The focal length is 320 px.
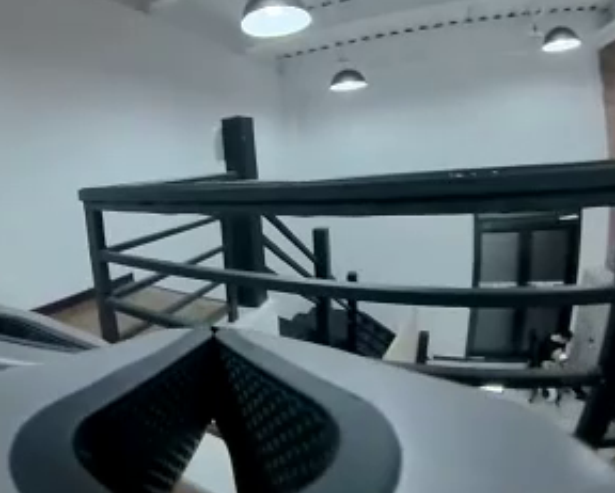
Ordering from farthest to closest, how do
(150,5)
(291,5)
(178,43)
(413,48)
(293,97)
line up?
(293,97)
(413,48)
(178,43)
(150,5)
(291,5)

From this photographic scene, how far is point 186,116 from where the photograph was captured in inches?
124.53

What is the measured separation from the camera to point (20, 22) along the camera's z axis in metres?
1.279

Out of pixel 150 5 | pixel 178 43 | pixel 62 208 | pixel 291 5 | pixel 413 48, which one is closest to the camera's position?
pixel 291 5

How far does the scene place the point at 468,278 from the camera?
5.795m

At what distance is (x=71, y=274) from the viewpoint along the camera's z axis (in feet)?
6.894

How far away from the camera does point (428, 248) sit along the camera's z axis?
5813 mm

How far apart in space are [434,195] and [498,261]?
609.9 centimetres

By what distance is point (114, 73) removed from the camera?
2.154 m

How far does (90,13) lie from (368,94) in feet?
15.443

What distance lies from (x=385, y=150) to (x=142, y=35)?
14.400 ft

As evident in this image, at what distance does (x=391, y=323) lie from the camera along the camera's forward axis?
19.233 ft

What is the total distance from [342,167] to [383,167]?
720 mm

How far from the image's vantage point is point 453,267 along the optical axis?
5.806 m

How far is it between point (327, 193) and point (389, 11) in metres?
4.018

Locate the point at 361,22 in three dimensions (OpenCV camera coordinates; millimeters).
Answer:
(853, -2819, 3619)

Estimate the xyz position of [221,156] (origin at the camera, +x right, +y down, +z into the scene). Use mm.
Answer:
(-527, -551, 1896)

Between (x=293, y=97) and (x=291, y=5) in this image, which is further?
(x=293, y=97)

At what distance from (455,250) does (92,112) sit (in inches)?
226.84

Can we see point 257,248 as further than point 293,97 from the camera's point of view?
No

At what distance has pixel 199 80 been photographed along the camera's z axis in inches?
129.53

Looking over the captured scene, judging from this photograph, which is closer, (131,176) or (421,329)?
(131,176)

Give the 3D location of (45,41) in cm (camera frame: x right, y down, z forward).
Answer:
(-184.9, -143.5, 150.5)
